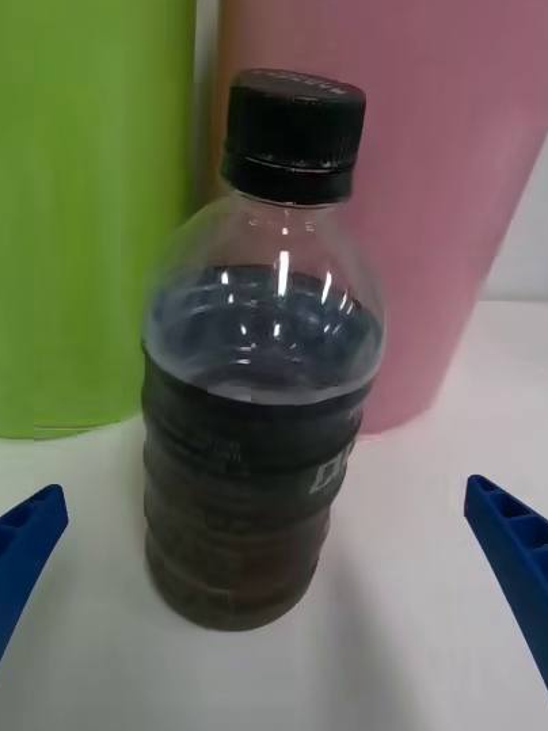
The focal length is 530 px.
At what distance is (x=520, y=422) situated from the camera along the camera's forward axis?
12.64 inches

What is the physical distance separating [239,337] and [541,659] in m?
0.092

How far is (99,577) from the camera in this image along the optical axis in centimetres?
21.3

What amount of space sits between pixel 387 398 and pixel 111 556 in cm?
15.5

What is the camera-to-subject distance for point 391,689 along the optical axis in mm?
191

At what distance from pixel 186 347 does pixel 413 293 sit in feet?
0.465

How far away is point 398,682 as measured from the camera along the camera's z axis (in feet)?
0.634

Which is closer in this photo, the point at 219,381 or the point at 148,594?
the point at 219,381

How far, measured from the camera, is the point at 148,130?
206 millimetres

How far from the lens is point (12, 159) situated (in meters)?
0.181

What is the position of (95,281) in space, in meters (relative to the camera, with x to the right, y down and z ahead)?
(-0.076, -0.036, 0.225)

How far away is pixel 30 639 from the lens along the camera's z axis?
0.190 metres

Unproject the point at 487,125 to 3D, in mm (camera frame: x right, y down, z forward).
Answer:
(80, -89, 195)

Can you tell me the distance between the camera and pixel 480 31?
17.1 centimetres

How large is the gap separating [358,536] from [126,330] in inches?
5.65

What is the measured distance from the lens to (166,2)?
0.604 feet

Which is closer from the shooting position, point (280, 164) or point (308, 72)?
point (280, 164)

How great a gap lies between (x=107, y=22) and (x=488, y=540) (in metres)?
0.195

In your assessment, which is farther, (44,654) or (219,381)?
(44,654)

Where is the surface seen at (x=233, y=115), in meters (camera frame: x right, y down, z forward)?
(-0.009, -0.057, 0.118)

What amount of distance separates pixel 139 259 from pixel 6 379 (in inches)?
3.20

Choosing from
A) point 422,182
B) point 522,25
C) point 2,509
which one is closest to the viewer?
point 522,25

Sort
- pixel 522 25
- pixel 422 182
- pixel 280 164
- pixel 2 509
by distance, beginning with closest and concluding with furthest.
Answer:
pixel 280 164
pixel 522 25
pixel 422 182
pixel 2 509
